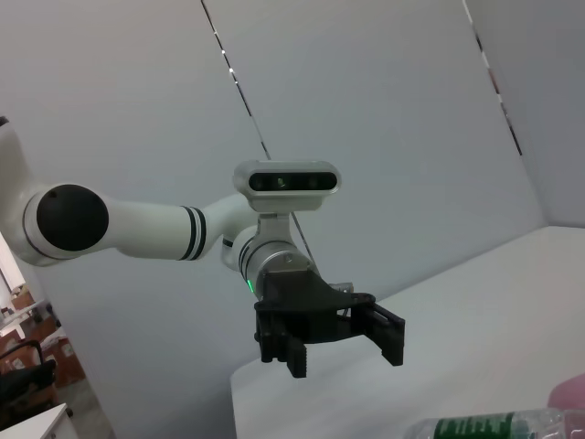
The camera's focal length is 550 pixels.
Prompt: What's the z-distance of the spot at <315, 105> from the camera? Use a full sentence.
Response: In camera coordinates, the spot at <315, 105> has a depth of 35.8 in.

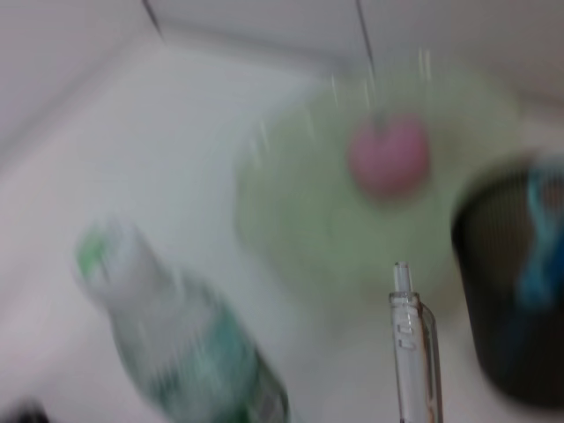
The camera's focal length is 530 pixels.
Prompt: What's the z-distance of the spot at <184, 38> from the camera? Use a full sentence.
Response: In camera coordinates, the spot at <184, 38> has a depth of 29.8 in.

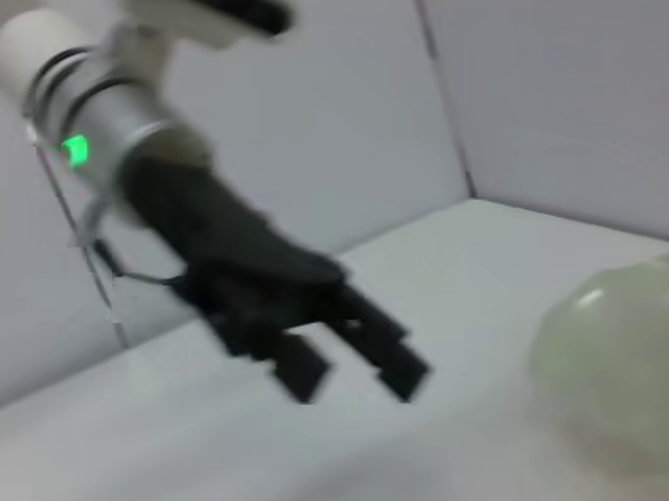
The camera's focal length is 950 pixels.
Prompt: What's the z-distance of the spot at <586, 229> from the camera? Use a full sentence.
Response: In camera coordinates, the spot at <586, 229> has a depth of 34.0 in.

